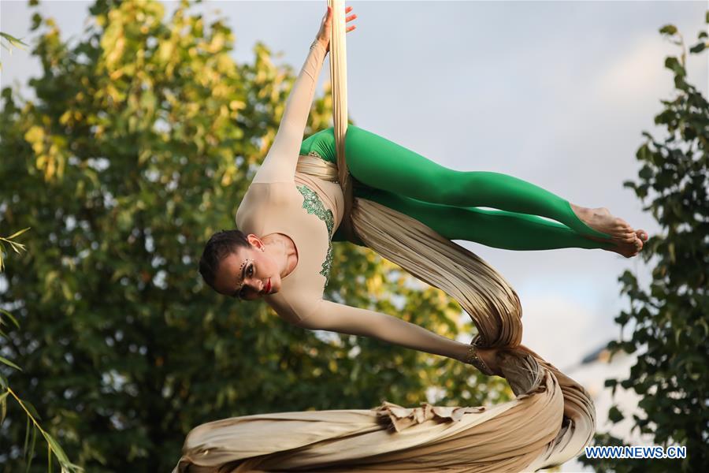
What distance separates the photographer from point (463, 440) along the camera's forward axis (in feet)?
19.9

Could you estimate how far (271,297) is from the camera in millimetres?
6199

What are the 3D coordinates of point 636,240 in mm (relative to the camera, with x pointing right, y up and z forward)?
(819, -13, 5961)

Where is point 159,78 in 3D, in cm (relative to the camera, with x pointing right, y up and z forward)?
(-132, 107, 1396)

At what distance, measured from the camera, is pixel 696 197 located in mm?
9672

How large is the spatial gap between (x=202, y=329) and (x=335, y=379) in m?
0.92

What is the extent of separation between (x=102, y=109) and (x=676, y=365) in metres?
6.13

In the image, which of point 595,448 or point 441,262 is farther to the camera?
point 595,448

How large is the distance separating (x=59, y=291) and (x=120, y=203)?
70 centimetres

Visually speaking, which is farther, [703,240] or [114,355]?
[114,355]

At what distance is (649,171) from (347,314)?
3672 millimetres

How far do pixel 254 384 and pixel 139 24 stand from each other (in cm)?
271

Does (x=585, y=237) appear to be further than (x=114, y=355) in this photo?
No

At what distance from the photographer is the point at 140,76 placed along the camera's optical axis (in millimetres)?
13742

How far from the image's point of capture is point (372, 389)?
12.8m

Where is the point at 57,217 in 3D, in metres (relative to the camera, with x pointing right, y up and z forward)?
(-1.97, 0.13, 13.65)

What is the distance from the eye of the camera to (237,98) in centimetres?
1393

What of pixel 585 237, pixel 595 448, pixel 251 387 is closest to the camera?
pixel 585 237

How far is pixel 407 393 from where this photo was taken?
12.9 m

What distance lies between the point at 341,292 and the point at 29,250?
202 centimetres

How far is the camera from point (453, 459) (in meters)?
6.08

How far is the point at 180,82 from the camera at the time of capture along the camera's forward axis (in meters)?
14.0

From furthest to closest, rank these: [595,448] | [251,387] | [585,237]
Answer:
[251,387] → [595,448] → [585,237]
